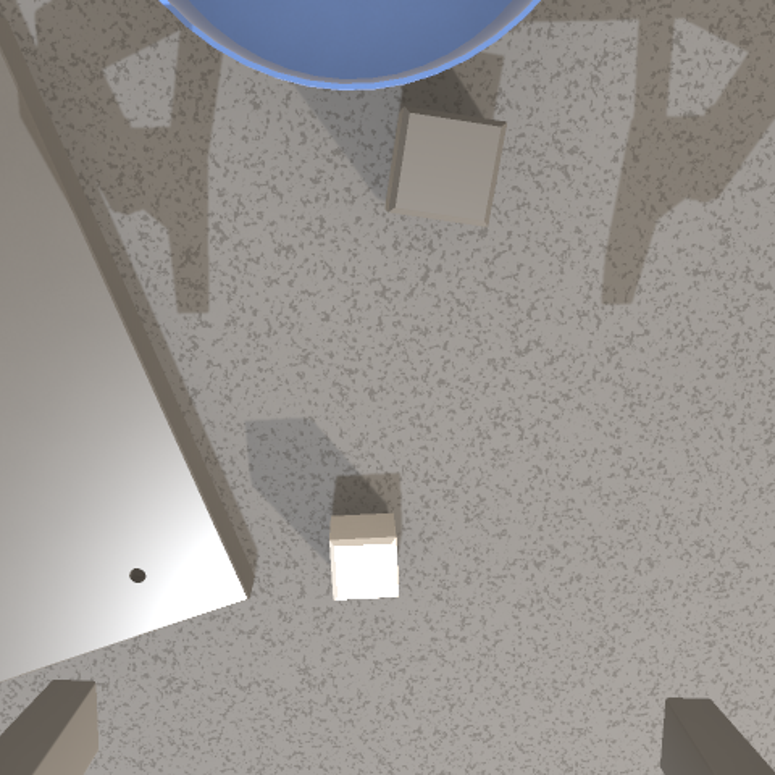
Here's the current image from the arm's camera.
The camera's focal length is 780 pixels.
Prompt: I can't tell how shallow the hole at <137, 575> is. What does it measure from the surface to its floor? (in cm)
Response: Roughly 0.4 cm.

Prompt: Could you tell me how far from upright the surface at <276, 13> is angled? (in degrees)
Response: Roughly 90°.

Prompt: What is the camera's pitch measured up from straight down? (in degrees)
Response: Roughly 15°.

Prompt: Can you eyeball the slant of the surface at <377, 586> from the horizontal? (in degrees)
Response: Roughly 2°.

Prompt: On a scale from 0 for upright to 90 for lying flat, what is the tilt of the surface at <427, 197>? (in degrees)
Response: Roughly 90°.

